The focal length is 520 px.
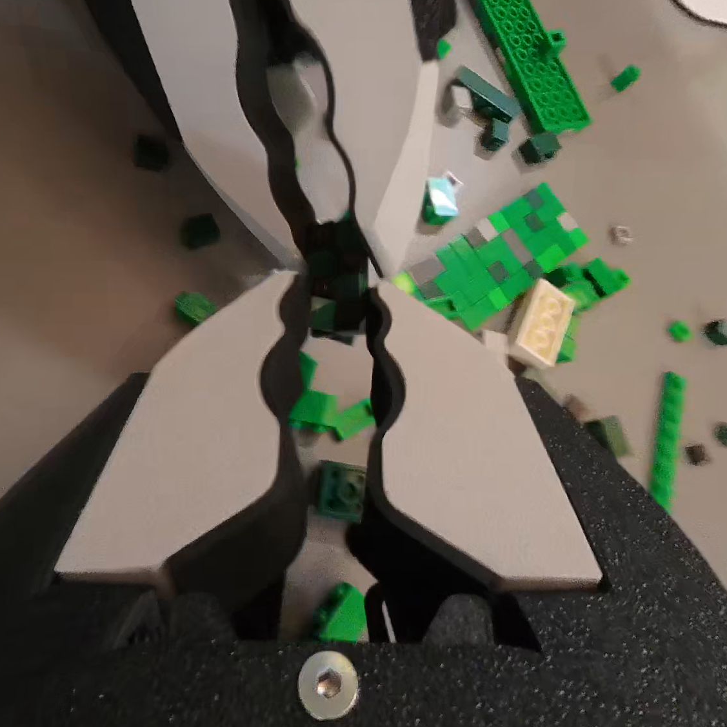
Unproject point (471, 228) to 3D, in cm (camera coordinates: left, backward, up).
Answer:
(-4.3, -21.3, 5.7)

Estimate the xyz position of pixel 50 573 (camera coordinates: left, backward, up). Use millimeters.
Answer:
(38, -62, -25)

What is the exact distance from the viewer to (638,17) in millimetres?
299

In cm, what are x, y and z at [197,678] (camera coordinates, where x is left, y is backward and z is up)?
(1.6, -5.1, -3.0)

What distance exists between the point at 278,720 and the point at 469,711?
0.057ft

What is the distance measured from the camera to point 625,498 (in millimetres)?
76

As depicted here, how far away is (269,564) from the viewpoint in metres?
0.073

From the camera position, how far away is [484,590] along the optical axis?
6.5cm

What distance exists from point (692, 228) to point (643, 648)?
268 millimetres

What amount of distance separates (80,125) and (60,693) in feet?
0.547

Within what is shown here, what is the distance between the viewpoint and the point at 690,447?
22.6cm

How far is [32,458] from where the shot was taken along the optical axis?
0.135 m

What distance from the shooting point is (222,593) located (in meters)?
0.070

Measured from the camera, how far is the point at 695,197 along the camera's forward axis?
27.6 centimetres

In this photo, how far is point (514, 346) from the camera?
0.195 metres
